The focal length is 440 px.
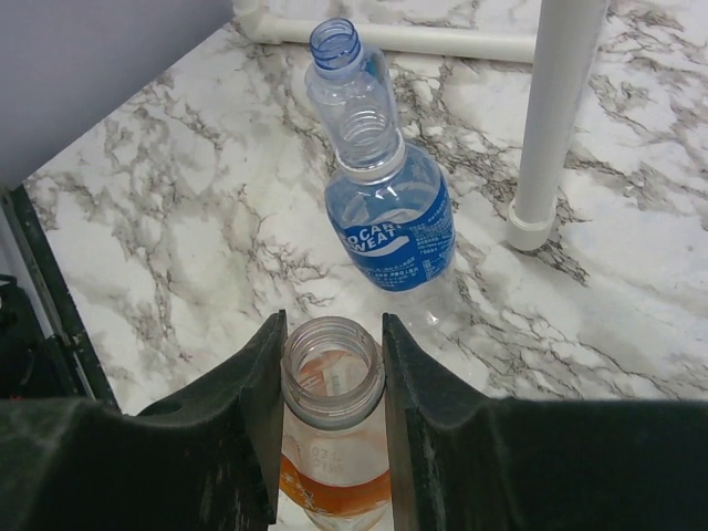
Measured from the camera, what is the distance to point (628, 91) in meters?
0.39

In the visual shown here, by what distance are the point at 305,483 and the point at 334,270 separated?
0.878 ft

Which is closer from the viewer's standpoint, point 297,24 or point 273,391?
point 273,391

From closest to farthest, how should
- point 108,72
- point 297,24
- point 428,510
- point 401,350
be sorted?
point 428,510, point 401,350, point 297,24, point 108,72

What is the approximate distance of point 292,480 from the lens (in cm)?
14.2

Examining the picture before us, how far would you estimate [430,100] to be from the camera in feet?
1.46

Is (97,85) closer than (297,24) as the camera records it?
No

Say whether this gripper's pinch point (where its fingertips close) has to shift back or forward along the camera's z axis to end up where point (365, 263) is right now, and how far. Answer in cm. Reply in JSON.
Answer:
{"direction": "forward", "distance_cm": 9.5}

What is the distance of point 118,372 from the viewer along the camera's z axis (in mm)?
413

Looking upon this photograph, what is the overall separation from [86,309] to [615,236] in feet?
1.67

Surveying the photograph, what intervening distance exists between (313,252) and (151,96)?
0.34 meters

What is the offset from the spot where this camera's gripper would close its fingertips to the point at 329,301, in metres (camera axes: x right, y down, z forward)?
(-0.019, 0.010, 0.238)

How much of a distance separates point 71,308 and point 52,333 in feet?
0.10

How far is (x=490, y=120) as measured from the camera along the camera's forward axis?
41.9 cm

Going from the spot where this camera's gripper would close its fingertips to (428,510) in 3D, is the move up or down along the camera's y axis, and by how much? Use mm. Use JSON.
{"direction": "down", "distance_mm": 19}

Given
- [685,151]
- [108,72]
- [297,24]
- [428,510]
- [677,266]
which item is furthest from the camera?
[108,72]

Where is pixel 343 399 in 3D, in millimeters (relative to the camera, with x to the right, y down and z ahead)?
(-4, 35, 117)

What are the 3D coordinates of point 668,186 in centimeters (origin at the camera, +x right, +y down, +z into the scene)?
(25.6, -6.8, 35.2)

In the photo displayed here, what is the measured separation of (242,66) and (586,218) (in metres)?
0.43

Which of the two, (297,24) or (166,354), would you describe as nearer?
(166,354)

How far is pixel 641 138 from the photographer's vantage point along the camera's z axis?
0.37m

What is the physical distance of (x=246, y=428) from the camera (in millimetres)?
86

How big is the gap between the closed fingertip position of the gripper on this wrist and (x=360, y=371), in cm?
3.1

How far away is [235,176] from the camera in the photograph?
0.47 metres

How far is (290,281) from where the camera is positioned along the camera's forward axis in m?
0.41

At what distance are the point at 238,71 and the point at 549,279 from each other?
43.8 centimetres

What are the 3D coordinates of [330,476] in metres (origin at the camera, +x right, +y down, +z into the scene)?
(-0.008, 0.064, 0.132)
